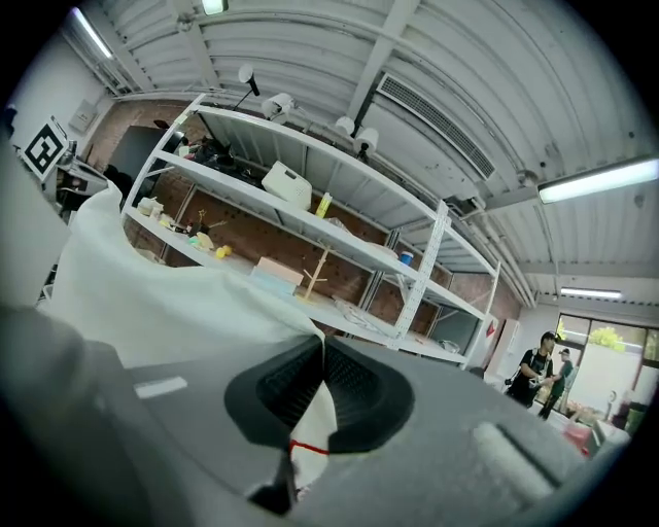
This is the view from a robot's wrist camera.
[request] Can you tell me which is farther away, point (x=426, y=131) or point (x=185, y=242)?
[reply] Point (x=426, y=131)
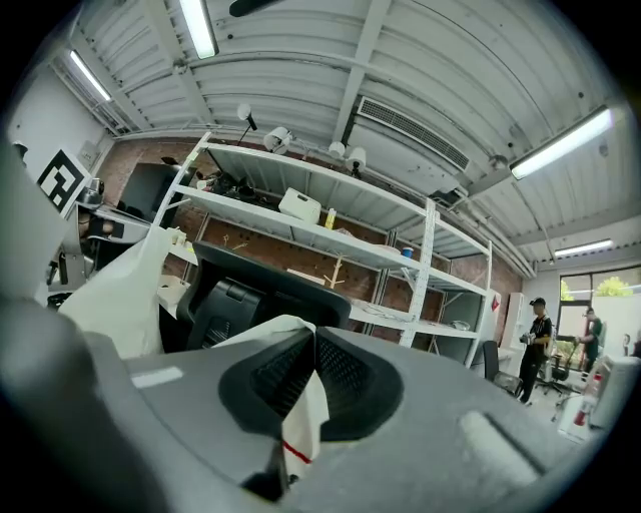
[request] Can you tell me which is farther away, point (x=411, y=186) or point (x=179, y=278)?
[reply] Point (x=411, y=186)
